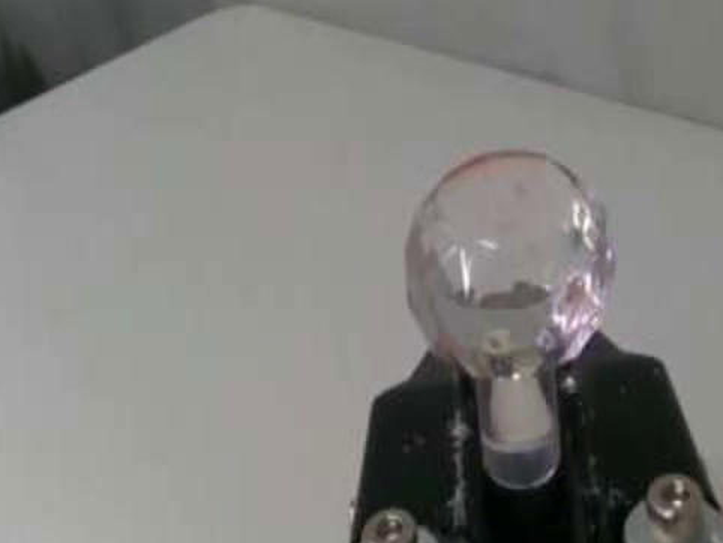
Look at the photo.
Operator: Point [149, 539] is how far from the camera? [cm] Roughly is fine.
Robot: 21 centimeters.
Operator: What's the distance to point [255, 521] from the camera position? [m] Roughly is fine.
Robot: 0.20 meters.
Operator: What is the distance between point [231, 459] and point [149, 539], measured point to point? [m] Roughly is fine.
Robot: 0.03 meters.
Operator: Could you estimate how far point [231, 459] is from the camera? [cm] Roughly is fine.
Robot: 22 centimeters.
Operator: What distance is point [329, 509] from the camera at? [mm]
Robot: 202 millimeters.
